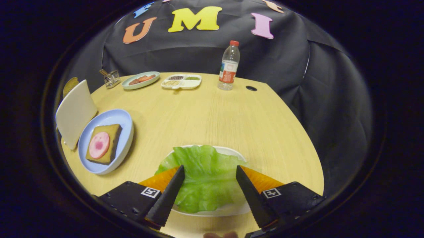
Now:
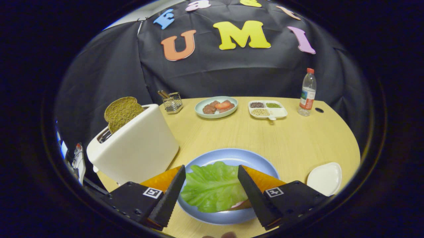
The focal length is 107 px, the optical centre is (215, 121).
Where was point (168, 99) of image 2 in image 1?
[107, 76]
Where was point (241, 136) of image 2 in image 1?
[139, 102]
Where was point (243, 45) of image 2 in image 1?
[190, 28]
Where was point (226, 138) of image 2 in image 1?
[128, 104]
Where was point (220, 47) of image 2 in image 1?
[169, 30]
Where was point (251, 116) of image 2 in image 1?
[161, 87]
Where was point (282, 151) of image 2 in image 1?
[161, 115]
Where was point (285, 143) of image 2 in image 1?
[171, 109]
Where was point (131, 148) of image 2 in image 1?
out of view
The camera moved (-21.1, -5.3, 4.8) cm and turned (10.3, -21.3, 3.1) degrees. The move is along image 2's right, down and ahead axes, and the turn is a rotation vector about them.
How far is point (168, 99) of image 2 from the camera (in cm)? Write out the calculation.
Match in image 1: (107, 76)
Lens distortion: too large to triangulate
Depth by eye: about 49.0 cm
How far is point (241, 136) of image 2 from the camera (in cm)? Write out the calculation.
Match in image 1: (139, 102)
Lens distortion: too large to triangulate
Depth by eye: about 31.5 cm
